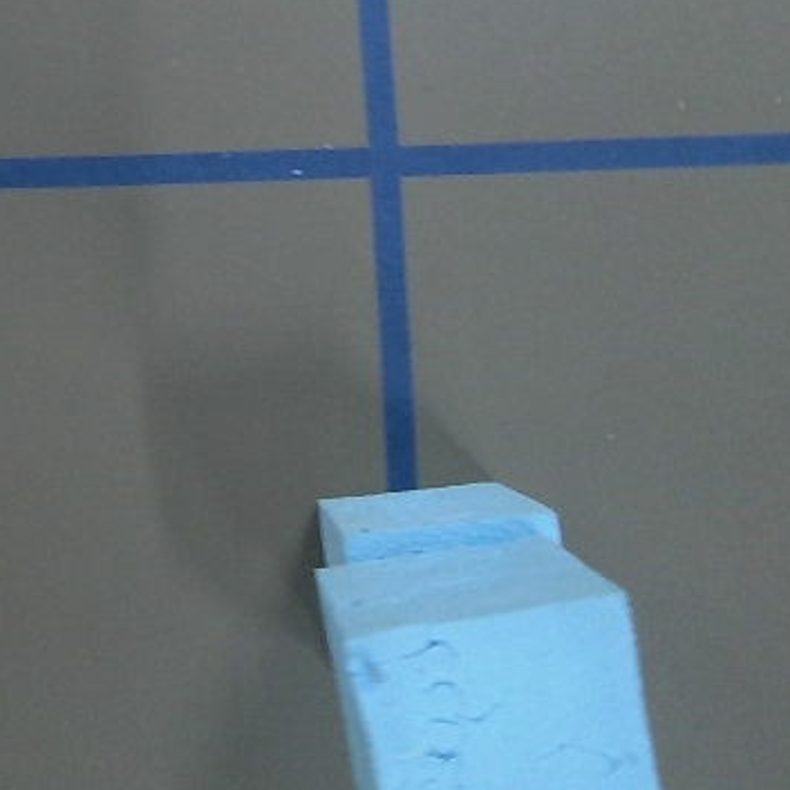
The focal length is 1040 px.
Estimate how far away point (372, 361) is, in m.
0.338
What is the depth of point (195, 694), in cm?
33.1
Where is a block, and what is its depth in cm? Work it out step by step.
Position in the image: (484, 659)
Opposite edges: (344, 707), (637, 655)
Apparent size = √((637 − 344)² + (707 − 655)²) = 298 px
Physical size ≈ 6.9 cm
Depth = focal length × physical size ÷ apparent size = 1040 × 6.9 ÷ 298 = 24.1 cm
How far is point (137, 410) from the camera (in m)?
0.333
